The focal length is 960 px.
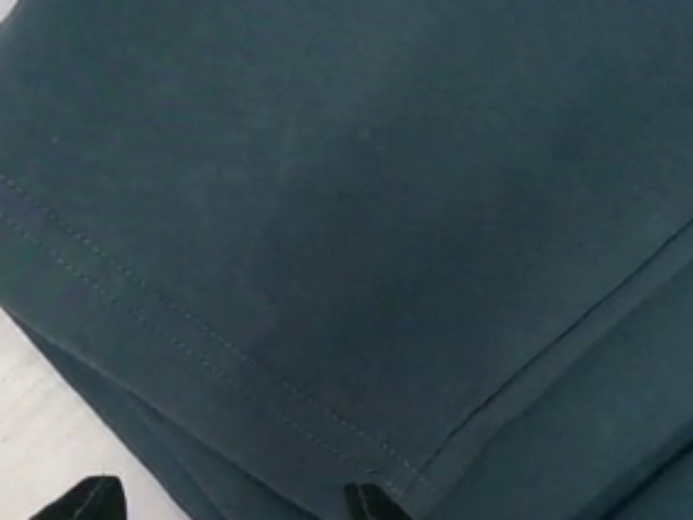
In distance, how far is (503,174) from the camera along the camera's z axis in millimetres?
195

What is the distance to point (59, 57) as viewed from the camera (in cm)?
18.7

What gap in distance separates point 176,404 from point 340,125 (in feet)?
0.218

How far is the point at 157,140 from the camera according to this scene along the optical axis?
0.194 m

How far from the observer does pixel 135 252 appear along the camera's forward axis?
0.637 feet

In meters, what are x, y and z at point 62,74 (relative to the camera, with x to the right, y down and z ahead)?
(-0.055, -0.036, 0.187)

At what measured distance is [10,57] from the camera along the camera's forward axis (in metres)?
0.183

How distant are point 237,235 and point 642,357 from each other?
0.284 ft

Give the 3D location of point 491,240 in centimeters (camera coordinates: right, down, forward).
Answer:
(2.9, -0.3, 19.7)

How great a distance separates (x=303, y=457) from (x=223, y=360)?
2.7 centimetres

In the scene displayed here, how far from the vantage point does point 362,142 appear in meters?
0.195

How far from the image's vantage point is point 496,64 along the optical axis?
0.633 ft

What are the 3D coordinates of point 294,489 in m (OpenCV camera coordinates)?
(-0.011, 0.049, 0.200)

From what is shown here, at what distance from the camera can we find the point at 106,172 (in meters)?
0.192

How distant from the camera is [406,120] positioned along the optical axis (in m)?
0.194

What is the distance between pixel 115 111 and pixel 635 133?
0.333 ft

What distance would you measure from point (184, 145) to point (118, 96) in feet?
0.052

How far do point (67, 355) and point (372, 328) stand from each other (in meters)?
0.066
